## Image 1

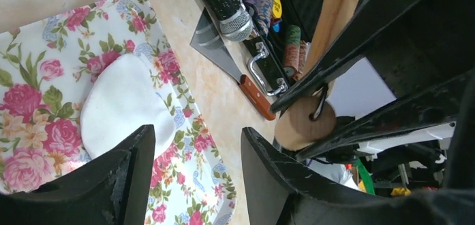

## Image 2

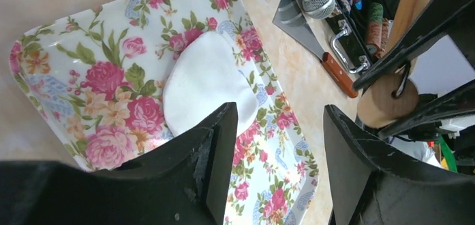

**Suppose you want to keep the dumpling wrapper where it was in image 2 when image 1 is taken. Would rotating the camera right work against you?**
Yes.

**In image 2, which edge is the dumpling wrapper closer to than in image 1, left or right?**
Right.

